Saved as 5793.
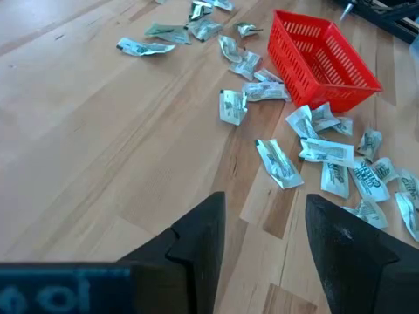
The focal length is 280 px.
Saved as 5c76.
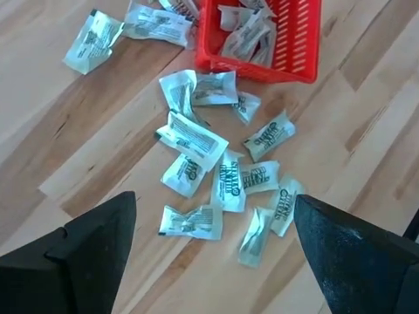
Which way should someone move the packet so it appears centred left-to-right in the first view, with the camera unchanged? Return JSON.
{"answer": "left"}
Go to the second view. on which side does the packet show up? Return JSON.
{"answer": "right"}
